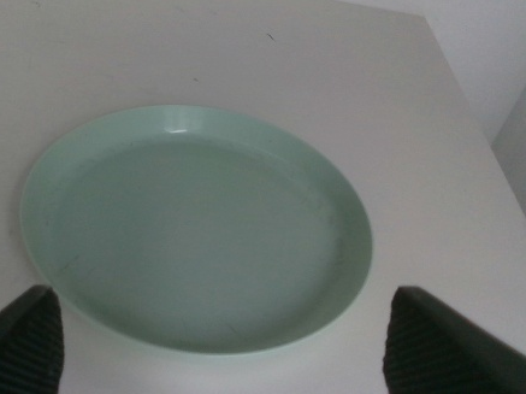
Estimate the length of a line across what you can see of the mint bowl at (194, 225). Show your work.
Real span ~ 19.0 cm
Opposite edges: (22, 204), (372, 254)
Span in pixels = sqrt((372 - 22)**2 + (254 - 204)**2) = 354 px
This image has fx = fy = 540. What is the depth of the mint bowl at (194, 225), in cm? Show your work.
Distance from the camera = focal length * real span / span in pixels = 540 * 19.0 / 354 = 29.0 cm
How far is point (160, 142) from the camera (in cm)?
36.4
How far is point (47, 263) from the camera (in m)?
0.273
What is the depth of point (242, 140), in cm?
37.0
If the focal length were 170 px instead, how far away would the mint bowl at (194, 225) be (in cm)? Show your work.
Distance from the camera = focal length * real span / span in pixels = 170 * 19.0 / 354 = 9.1 cm
